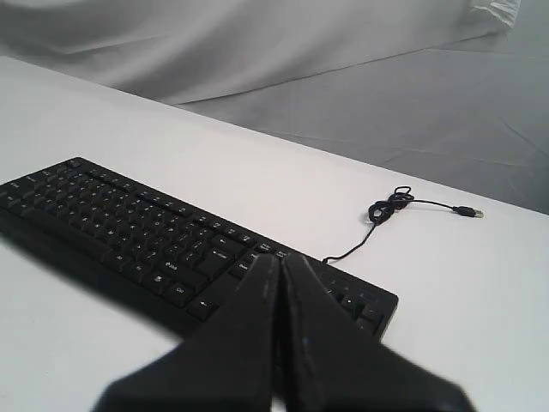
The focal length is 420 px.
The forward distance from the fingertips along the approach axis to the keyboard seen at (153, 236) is 280 mm.
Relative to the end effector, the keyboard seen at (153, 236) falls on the left.
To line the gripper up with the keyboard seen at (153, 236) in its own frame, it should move 118 mm to the left and 118 mm down.
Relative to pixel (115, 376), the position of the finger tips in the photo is higher.
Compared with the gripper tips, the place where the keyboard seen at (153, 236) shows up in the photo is higher.
